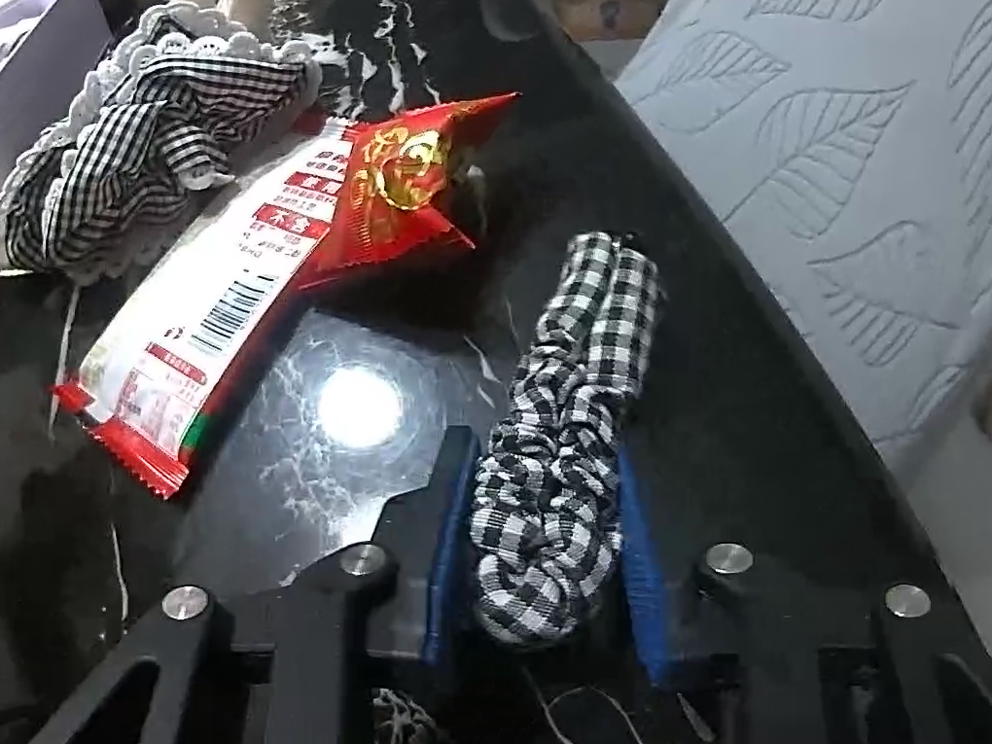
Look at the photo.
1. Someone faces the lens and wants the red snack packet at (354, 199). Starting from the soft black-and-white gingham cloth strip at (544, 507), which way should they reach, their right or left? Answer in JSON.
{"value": "right"}
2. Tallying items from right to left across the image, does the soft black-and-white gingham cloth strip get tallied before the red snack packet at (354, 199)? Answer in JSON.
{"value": "yes"}
